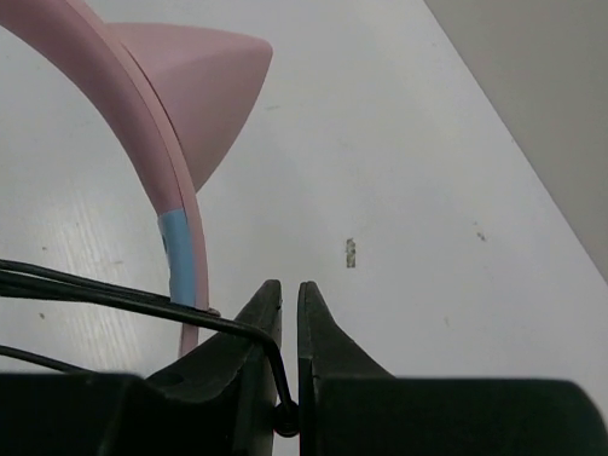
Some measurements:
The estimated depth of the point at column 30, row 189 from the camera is 37.3 cm.
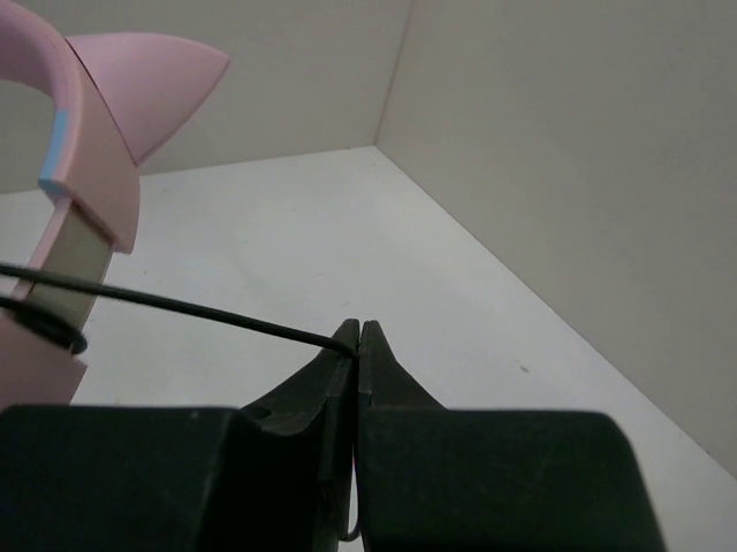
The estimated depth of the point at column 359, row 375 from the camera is 9.6 cm.
